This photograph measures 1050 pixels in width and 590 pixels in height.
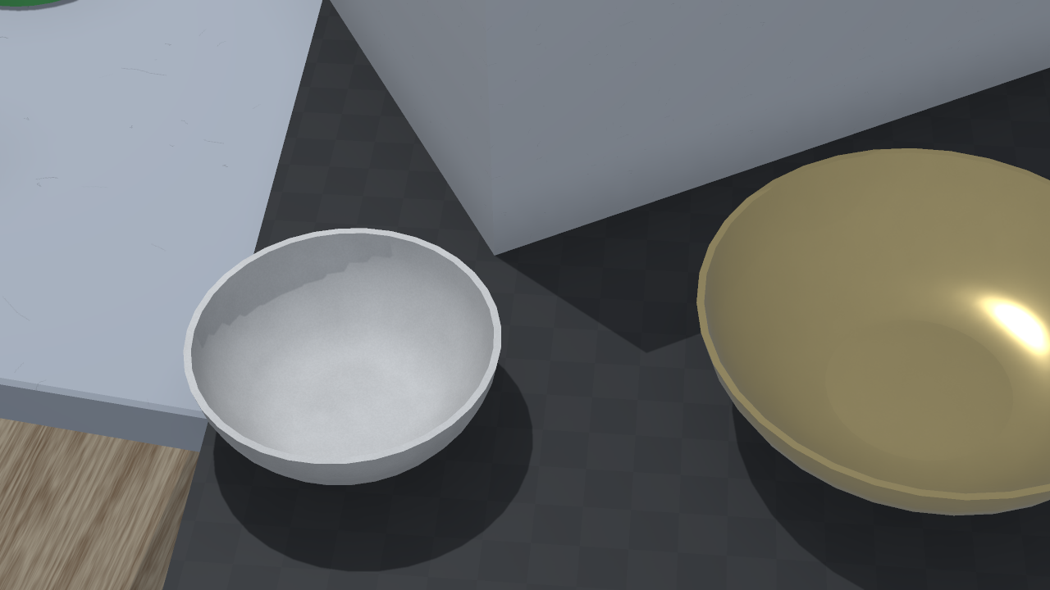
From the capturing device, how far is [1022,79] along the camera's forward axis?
2.932 feet

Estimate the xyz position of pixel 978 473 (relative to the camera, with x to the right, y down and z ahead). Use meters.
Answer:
(0.180, 0.071, 0.719)

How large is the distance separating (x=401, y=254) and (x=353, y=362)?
1.99 inches

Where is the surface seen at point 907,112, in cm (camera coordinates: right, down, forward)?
(18.5, -8.8, 87.4)

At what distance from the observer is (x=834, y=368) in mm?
759

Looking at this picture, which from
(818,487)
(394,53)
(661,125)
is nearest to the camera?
(818,487)

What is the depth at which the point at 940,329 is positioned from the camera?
774 millimetres

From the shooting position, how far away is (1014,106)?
0.880 metres

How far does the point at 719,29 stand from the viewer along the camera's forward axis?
0.779 meters

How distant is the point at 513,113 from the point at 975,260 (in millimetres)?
211

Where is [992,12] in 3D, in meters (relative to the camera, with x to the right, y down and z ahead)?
(0.220, -0.133, 0.851)

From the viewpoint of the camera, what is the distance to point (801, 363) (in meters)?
0.760

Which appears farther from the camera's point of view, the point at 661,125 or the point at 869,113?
the point at 869,113

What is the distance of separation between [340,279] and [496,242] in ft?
0.258

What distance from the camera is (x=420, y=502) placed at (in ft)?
2.358

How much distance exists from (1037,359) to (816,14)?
0.179 metres

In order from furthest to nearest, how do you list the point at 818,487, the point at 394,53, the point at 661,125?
the point at 394,53, the point at 661,125, the point at 818,487

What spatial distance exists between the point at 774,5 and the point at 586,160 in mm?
106

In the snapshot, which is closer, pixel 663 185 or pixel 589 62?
pixel 589 62

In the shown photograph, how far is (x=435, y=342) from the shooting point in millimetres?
760

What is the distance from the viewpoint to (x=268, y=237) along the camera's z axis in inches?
32.43

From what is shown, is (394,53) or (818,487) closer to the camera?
(818,487)

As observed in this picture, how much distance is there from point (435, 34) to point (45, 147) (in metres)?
0.214
